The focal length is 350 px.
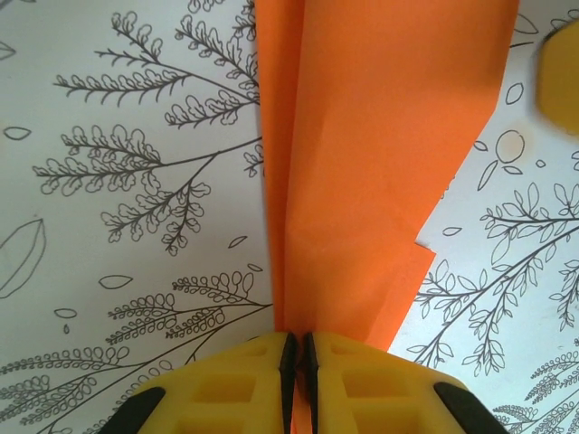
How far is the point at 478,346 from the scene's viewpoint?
10.6cm

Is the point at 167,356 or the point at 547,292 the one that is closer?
the point at 167,356

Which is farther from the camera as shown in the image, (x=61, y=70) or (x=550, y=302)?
(x=550, y=302)

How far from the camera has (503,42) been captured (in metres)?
0.087

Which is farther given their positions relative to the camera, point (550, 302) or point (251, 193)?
point (550, 302)

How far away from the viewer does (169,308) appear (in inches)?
3.35

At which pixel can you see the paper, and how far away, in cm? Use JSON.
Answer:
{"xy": [380, 172], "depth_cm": 8.3}

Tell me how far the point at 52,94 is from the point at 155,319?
0.054 meters

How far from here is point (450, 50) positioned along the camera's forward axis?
0.083 meters

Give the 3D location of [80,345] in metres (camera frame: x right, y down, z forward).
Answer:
(-0.050, 0.030, 0.082)

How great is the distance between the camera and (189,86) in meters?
0.077

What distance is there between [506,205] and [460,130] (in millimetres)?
28

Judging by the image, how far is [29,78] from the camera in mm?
70

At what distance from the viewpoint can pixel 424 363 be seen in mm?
103

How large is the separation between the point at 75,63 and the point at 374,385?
90 mm

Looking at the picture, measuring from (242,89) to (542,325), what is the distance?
114 mm

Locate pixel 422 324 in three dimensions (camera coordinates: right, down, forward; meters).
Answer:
(0.037, 0.031, 0.101)

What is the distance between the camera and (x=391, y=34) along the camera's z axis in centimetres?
7.7
